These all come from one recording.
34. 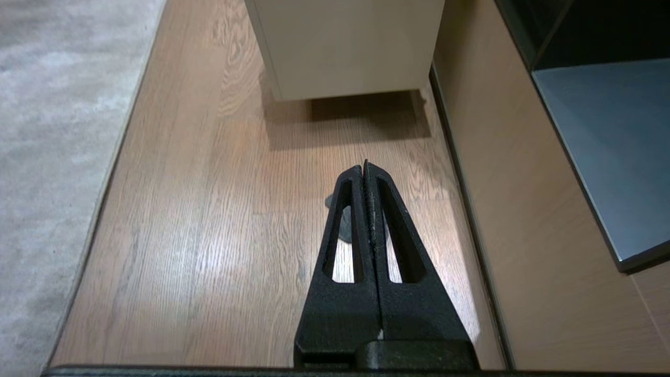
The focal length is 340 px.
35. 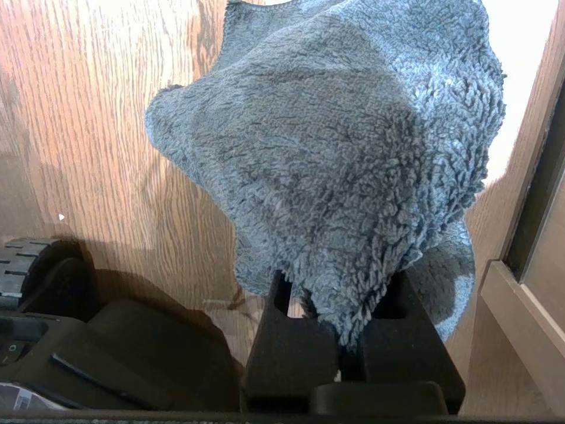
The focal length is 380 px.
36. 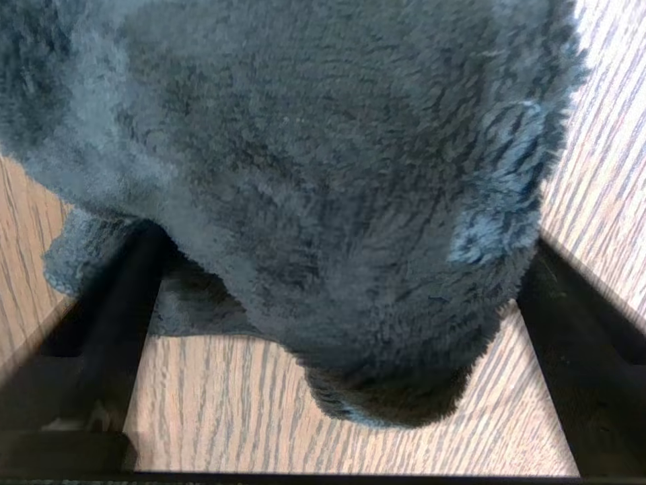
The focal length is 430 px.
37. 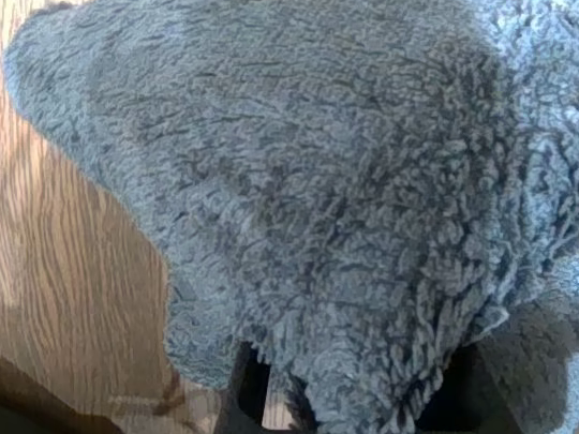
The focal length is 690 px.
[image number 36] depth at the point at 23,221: 0.14 m
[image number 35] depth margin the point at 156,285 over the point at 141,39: 0.14 m
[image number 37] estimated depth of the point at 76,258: 0.50 m
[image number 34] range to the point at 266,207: 0.82 m
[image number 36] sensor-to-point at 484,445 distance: 0.22 m
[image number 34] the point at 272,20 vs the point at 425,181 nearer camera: The point at 272,20
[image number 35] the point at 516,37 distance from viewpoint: 0.40 m
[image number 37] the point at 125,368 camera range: 0.54 m
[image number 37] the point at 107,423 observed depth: 0.56 m
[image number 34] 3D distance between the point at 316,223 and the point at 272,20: 0.44 m
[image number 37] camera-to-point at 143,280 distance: 0.51 m
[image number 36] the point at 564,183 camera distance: 0.15 m
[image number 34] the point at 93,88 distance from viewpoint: 1.06 m
